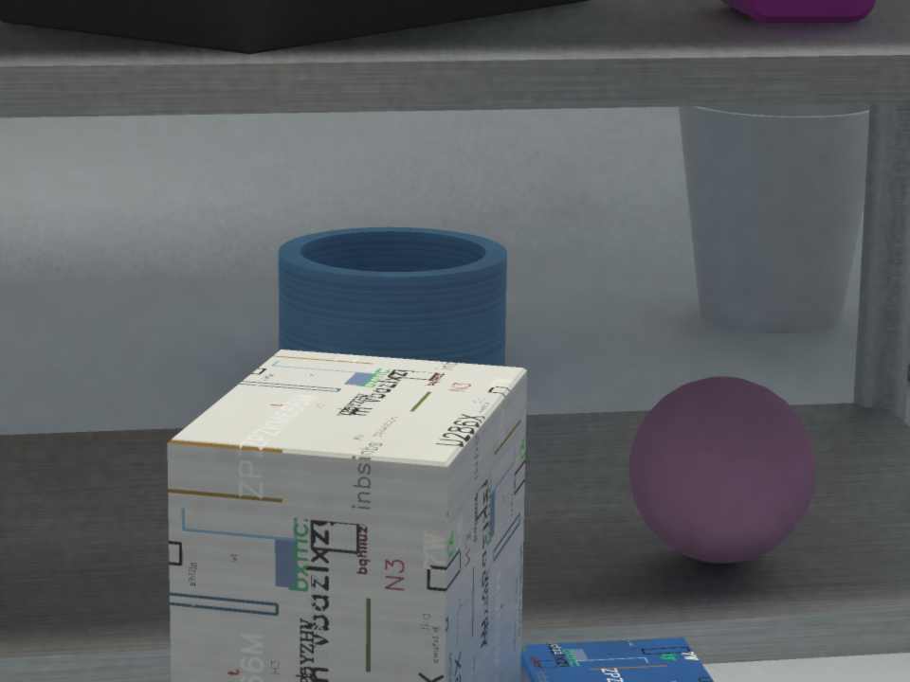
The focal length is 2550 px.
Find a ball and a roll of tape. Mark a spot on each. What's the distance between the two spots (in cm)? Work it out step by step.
Ball: pixel (722, 470), depth ~ 74.9 cm
Roll of tape: pixel (394, 301), depth ~ 99.6 cm
Offset across the image ~ 11.5 cm
Depth offset = 99.6 - 74.9 = 24.7 cm
Straight-line distance = sqrt(offset across the image**2 + depth offset**2) = sqrt(11.5**2 + 24.7**2) = 27.2 cm
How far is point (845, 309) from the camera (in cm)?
115.4
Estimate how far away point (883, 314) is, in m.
0.939
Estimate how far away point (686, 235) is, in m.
1.303
